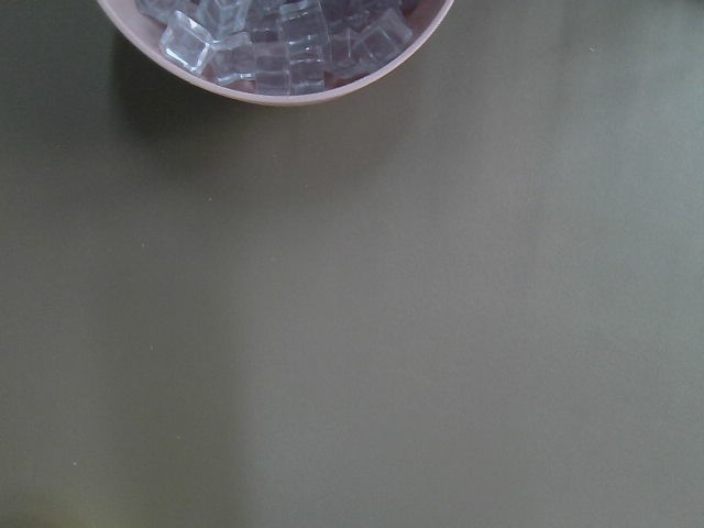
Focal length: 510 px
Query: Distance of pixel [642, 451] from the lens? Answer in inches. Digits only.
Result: 14.9
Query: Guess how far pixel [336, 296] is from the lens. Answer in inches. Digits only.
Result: 13.8
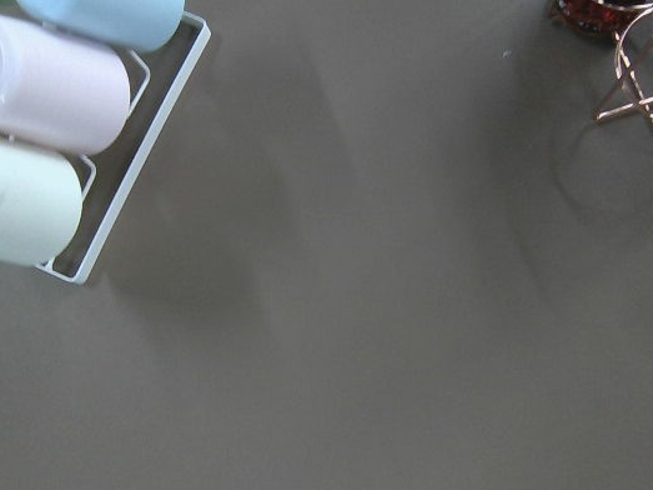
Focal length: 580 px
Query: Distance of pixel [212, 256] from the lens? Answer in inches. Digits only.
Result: 17.0
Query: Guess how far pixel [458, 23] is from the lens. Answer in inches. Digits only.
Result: 17.9
